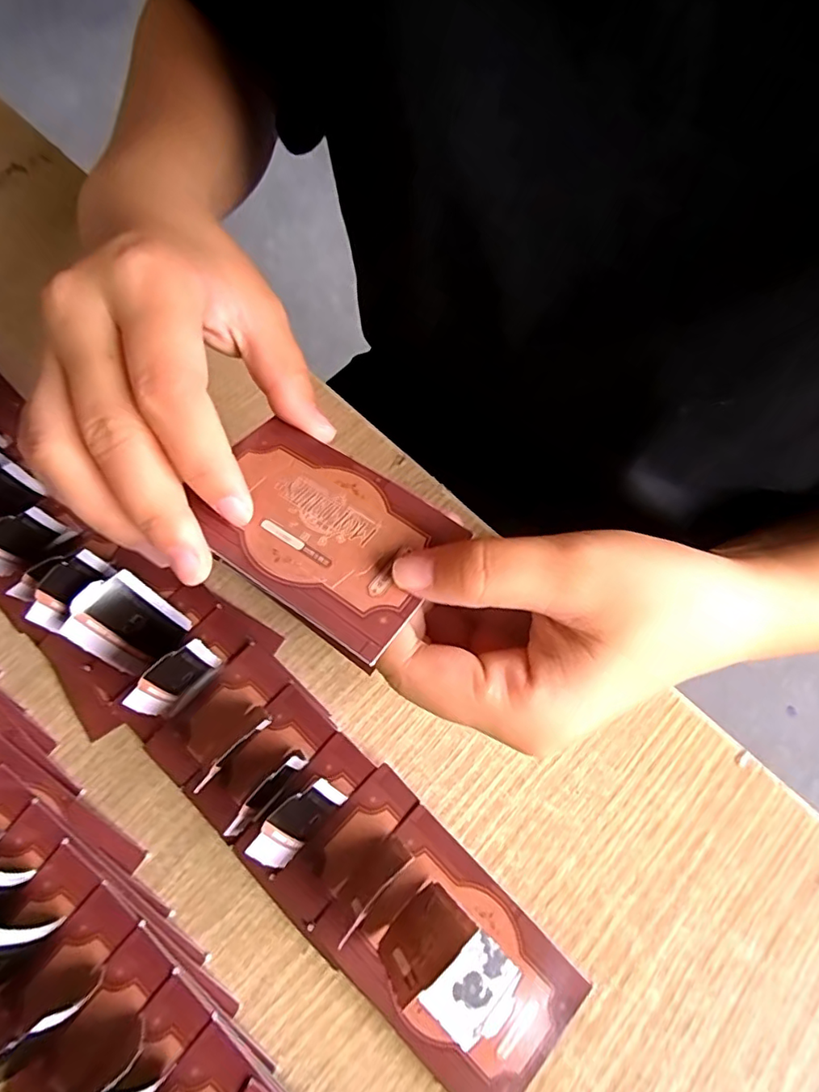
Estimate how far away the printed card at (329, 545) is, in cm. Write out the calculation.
Edge pixels: (188, 490), (391, 641)
True size ~ 7.8 cm
Size in the image = sqrt((391 - 188)**2 + (641 - 490)**2) = 253 px
Focal length ~ 550 px
Distance from the camera = focal length * true size / size in the image = 550 * 7.8 / 253 = 17.0 cm
